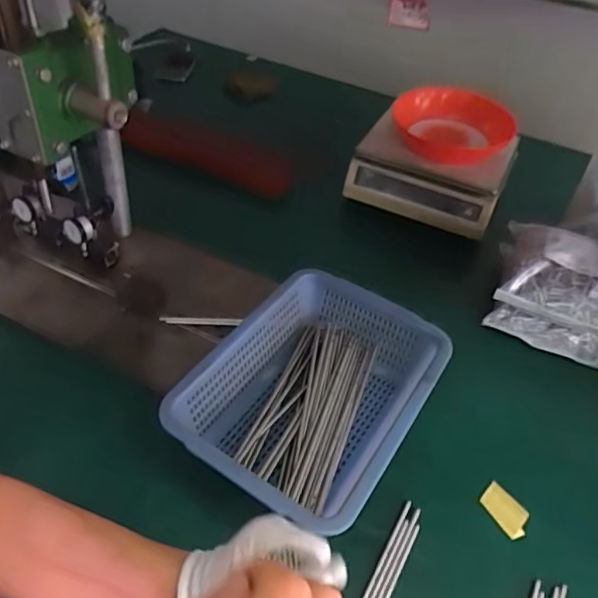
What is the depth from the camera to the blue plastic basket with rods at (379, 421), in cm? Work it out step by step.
Opposite edges: (367, 289), (246, 492)
Physical span across the view ~ 28.3 cm
Span in pixels = sqrt((367 - 246)**2 + (492 - 289)**2) = 236 px
Focal length ~ 530 px
Distance from the camera = focal length * physical span / span in pixels = 530 * 28.3 / 236 = 63.6 cm
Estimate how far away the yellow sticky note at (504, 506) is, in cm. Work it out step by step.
Opposite edges: (483, 492), (525, 534)
Physical span across the view ~ 6.6 cm
Span in pixels = sqrt((525 - 483)**2 + (534 - 492)**2) = 59 px
Distance from the camera = focal length * physical span / span in pixels = 530 * 6.6 / 59 = 59.3 cm
